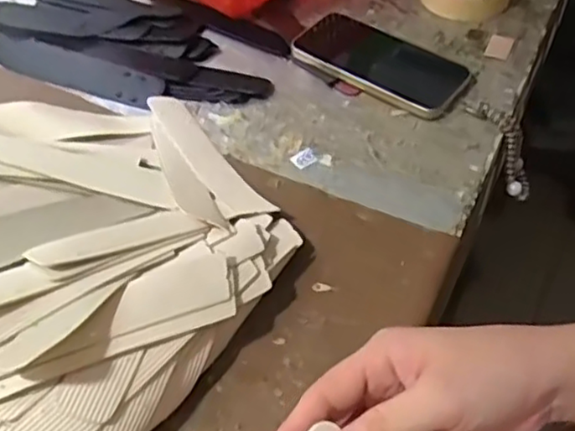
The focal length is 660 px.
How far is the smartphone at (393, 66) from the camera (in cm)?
60.8
